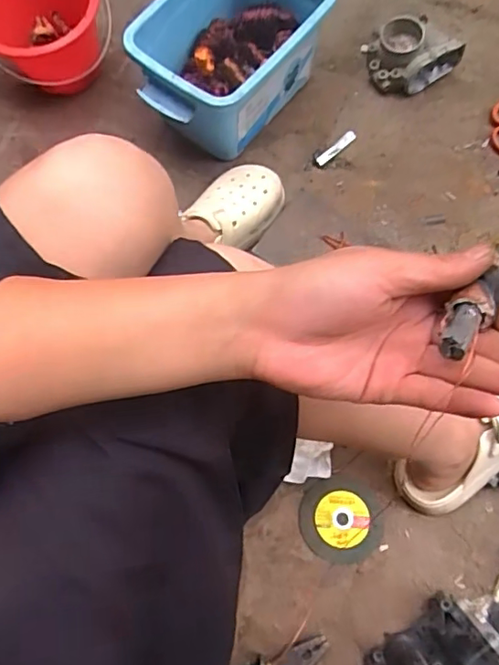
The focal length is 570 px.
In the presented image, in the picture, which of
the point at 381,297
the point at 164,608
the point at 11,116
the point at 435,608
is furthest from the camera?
the point at 11,116

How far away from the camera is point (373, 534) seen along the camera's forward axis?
2.266ft

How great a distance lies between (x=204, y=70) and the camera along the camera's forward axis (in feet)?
2.719

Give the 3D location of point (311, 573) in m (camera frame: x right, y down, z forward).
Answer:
(0.075, 0.291, 0.683)

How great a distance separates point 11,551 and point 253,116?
2.158 feet

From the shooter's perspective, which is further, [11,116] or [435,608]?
[11,116]

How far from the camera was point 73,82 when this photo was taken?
0.865 metres

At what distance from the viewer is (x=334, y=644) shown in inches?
25.83

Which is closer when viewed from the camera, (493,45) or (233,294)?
(233,294)

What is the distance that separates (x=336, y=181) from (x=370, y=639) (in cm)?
60.9

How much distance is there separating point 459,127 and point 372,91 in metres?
0.142

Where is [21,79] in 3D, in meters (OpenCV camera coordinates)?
(-0.353, -0.392, 0.878)

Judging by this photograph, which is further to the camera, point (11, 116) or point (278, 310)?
point (11, 116)

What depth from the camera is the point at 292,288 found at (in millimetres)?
270

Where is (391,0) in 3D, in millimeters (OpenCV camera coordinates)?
(222, -518, 885)

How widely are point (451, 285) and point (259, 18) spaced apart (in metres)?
0.707

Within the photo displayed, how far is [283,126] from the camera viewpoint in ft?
2.849

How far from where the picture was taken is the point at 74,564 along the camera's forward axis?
1.115 feet

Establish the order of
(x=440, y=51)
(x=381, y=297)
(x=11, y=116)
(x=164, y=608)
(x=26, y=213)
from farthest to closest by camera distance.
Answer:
(x=11, y=116) → (x=440, y=51) → (x=164, y=608) → (x=26, y=213) → (x=381, y=297)

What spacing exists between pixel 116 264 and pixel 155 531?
0.168m

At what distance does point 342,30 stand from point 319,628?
0.850 metres

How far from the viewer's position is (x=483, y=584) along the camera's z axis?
665mm

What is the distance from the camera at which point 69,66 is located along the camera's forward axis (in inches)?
32.36
